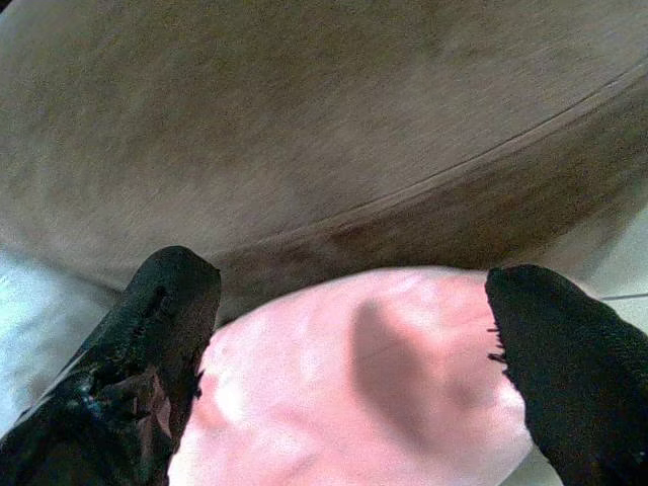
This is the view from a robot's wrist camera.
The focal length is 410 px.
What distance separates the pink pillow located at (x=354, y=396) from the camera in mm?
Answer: 168 millimetres.
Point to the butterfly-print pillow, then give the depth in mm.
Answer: This photo doesn't show any butterfly-print pillow.
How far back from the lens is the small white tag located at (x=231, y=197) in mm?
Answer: There isn't a small white tag in this view.
